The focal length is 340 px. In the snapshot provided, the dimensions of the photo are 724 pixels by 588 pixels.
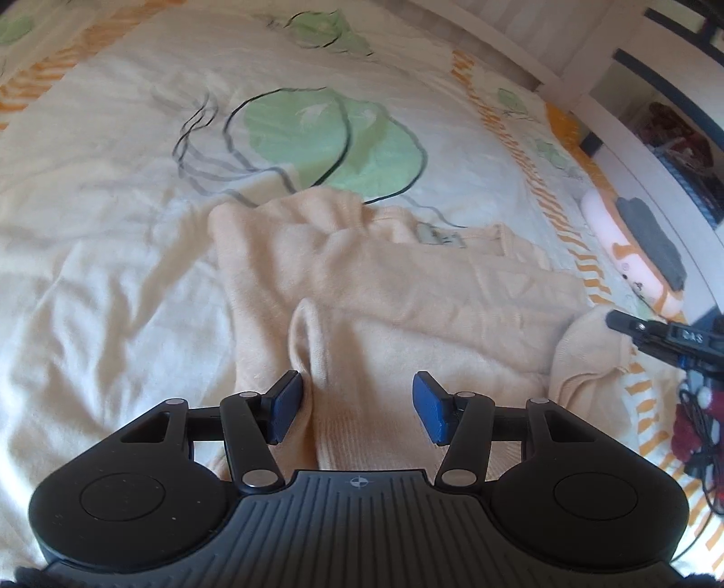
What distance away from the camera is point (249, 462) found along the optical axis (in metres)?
0.07

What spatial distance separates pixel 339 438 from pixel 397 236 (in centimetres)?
18.4

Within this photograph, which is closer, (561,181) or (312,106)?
(312,106)

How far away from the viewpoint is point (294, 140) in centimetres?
32.7

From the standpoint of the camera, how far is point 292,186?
10.58 inches

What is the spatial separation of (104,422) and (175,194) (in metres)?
0.17

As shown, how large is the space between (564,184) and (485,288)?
2.137ft

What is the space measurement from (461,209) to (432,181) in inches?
1.87

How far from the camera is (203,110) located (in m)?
0.30

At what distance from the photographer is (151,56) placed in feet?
1.04

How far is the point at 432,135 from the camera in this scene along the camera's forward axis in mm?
457

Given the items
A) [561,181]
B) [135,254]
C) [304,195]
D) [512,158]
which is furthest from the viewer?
[561,181]

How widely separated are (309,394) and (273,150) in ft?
0.84

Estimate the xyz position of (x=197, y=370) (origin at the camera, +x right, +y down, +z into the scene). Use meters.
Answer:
(-0.086, 0.036, 0.163)

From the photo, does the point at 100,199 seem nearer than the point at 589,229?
Yes

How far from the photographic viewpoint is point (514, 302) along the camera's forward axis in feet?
0.92

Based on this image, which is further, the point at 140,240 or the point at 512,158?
the point at 512,158

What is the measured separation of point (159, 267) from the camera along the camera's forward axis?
17.9cm

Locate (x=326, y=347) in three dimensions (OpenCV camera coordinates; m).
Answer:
(-0.016, 0.022, 0.161)

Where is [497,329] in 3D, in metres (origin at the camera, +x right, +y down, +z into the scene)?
(0.111, 0.022, 0.253)

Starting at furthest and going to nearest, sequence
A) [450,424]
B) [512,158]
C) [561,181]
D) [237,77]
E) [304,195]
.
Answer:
[561,181], [512,158], [237,77], [304,195], [450,424]

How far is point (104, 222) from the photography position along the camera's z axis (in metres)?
0.18

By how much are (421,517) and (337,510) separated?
0.01 metres
